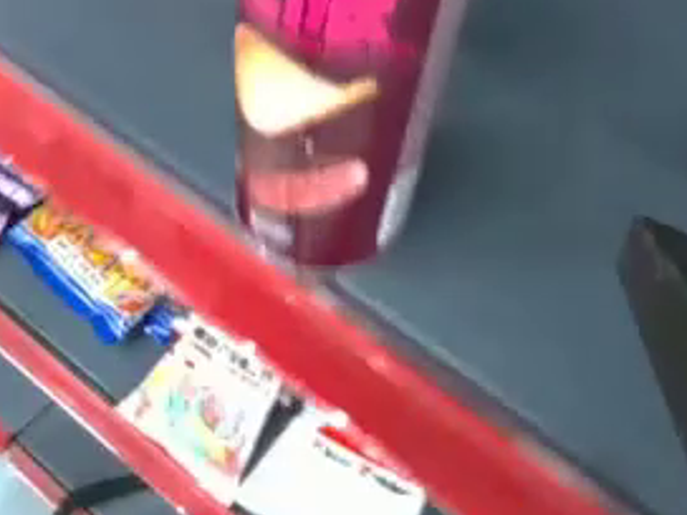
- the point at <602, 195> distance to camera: 343 mm
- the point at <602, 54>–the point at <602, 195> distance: 81 mm
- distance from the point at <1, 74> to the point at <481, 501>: 256 mm
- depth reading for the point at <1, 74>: 343 mm
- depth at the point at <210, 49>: 362 mm
